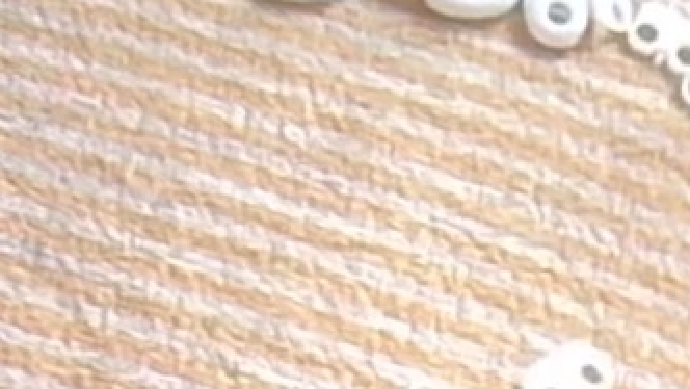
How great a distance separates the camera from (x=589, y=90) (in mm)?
335

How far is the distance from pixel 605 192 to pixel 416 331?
0.052 metres

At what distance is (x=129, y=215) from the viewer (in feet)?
1.052

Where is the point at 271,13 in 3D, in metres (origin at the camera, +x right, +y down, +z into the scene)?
(-0.017, -0.041, 0.340)

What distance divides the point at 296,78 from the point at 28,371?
0.085 metres

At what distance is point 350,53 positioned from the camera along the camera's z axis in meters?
0.337

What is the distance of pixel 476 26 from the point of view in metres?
0.340

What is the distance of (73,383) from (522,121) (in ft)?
0.364

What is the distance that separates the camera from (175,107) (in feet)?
1.081

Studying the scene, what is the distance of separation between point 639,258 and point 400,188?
0.053 metres

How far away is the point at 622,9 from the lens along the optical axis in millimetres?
340

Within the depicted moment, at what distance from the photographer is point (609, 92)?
1.100 feet

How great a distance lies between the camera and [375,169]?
0.327 metres

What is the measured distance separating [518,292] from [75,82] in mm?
106

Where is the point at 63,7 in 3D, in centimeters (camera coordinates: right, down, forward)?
(-6.3, -4.2, 33.9)

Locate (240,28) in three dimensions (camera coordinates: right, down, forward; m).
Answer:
(-0.023, -0.037, 0.338)

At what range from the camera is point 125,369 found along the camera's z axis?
0.309 meters
